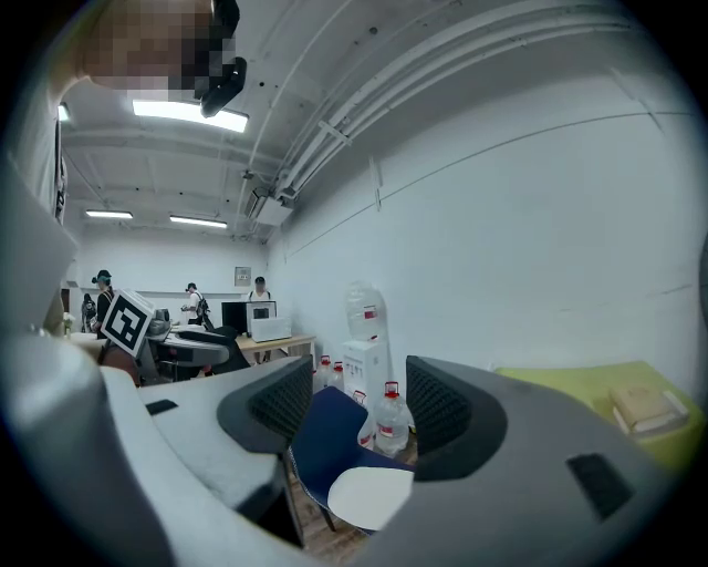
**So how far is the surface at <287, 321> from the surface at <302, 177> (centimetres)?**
196.0

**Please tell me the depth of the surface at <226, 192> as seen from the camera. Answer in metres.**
2.859

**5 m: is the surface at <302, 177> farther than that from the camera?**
Nope.

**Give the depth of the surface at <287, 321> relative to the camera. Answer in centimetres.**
212.4

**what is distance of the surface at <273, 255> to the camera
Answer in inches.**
174.4

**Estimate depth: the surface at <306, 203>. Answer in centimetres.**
297.1

